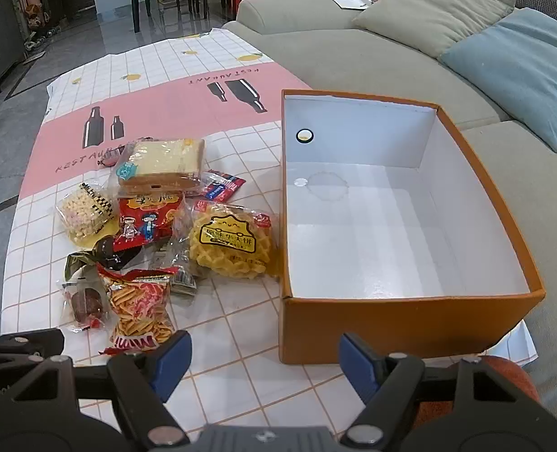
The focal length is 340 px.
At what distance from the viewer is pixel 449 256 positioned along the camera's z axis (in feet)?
1.19

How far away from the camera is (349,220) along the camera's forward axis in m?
0.40

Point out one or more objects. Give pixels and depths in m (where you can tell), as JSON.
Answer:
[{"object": "blue cushion", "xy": [538, 71]}, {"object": "grey-green sofa", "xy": [362, 66], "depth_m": 0.754}]

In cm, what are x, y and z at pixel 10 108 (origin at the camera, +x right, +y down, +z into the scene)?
(-182.7, -87.4, 169.7)

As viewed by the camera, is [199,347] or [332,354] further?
[199,347]

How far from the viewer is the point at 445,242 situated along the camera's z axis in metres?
0.38

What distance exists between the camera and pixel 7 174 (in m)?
1.16

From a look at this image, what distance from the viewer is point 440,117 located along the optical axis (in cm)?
38.9

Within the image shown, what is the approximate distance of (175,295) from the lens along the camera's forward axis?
0.33 metres

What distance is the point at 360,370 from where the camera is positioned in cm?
10.0

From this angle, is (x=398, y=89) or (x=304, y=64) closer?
(x=398, y=89)

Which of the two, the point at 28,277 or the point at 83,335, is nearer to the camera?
the point at 83,335

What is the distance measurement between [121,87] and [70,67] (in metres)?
2.15

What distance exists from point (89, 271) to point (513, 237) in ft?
1.35

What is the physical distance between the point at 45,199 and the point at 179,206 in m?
0.25

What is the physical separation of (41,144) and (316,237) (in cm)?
57.5

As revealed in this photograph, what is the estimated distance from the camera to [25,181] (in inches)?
18.49

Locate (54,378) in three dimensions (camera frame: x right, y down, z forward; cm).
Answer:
(-5.9, 3.9, 6.8)
